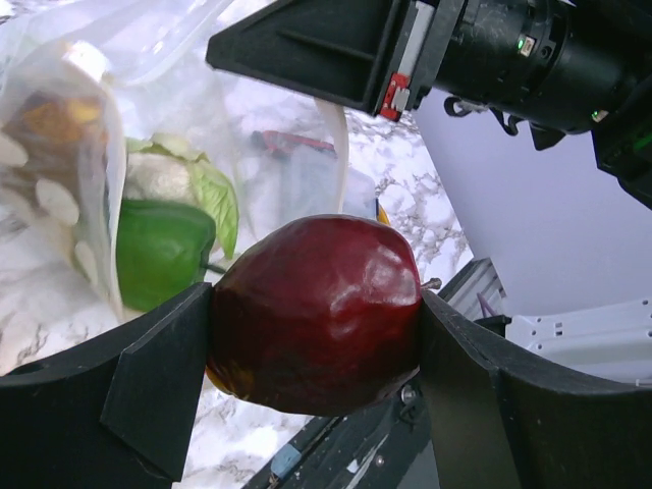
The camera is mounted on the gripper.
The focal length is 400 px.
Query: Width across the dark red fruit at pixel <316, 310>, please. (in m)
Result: 0.065 metres
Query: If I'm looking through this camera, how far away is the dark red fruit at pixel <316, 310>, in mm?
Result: 113 millimetres
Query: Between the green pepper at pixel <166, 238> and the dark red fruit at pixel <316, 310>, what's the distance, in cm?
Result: 16.2 centimetres
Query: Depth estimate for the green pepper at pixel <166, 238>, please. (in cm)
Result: 24.2 centimetres
